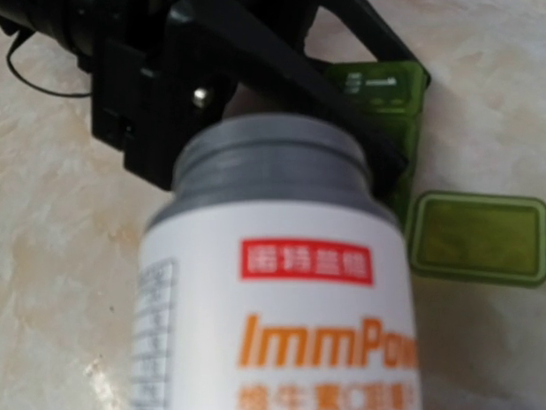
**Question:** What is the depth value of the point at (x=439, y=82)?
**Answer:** ~19.3 cm.

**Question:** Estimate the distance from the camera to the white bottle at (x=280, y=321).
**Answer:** ~5.7 cm.

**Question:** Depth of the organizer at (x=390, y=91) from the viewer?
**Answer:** ~16.2 cm.

